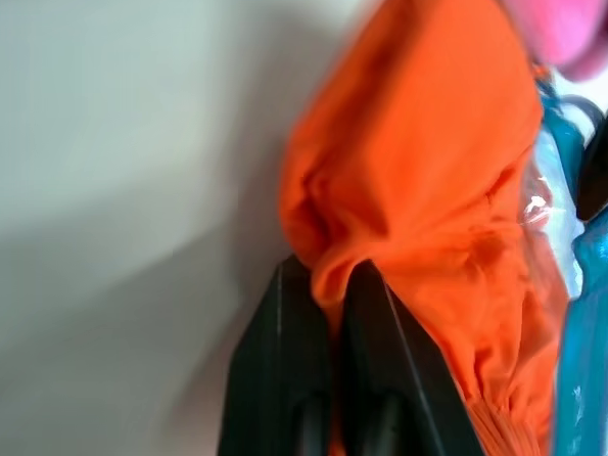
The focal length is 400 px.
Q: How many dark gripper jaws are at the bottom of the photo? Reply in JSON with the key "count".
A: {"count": 2}
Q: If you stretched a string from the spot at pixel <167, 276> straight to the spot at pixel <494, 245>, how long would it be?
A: 9.5 centimetres
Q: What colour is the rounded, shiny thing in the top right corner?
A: Pink
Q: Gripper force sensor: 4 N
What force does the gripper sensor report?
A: 4 N
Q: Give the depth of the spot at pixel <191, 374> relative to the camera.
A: 8.2 centimetres
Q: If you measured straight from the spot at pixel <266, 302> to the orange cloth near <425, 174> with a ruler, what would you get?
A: 4.6 centimetres
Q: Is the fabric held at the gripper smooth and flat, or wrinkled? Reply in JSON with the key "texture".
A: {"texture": "wrinkled"}
